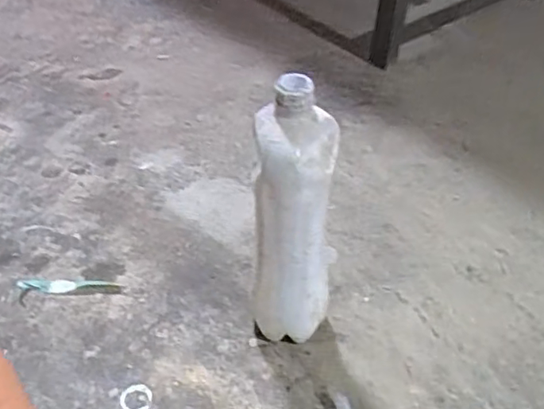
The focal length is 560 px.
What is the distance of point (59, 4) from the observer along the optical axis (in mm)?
1138

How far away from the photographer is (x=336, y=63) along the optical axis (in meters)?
1.037

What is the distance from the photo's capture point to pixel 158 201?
74.4 cm

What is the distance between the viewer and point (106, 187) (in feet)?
2.490

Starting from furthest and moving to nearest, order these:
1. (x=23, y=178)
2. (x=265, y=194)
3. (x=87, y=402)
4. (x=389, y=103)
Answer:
(x=389, y=103) > (x=23, y=178) > (x=87, y=402) > (x=265, y=194)

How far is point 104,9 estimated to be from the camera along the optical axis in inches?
44.66

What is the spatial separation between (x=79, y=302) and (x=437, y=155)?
543 mm

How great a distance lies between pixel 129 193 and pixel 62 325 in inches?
8.33

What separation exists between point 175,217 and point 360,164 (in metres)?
0.277

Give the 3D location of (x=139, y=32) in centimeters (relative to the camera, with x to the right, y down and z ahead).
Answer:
(-24.3, -31.5, 103.7)

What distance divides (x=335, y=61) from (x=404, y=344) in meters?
0.607

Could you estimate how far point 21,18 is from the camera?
1.097 meters

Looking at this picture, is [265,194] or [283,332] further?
[283,332]

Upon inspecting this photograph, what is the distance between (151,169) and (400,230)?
0.349 m

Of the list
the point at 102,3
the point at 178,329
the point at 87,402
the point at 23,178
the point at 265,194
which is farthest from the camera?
the point at 102,3

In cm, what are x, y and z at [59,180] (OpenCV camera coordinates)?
(-28.7, -3.3, 76.7)

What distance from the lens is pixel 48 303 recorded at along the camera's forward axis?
2.016 feet

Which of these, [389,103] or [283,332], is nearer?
[283,332]

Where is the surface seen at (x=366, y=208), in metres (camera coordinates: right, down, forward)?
(0.125, 0.005, 0.744)

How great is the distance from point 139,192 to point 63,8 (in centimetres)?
57.8

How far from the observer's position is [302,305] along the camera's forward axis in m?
0.536

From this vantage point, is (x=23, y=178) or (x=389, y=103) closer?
(x=23, y=178)

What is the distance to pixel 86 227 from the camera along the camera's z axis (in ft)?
2.310
